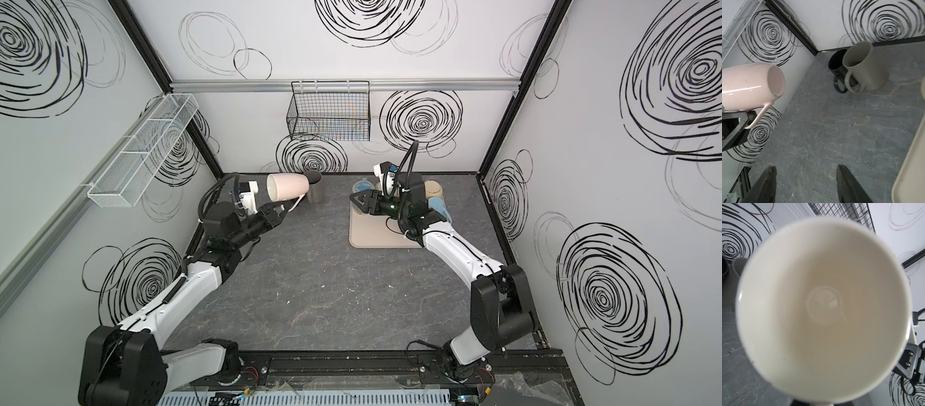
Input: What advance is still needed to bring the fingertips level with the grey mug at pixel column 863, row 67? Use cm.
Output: 26.1 centimetres.
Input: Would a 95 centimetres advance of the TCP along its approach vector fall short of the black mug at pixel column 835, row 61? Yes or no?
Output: No.
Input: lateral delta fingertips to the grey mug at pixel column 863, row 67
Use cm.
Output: Right: 14.6 centimetres.
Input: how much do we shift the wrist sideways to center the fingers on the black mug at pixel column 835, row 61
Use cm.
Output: Right: 10.8 centimetres.
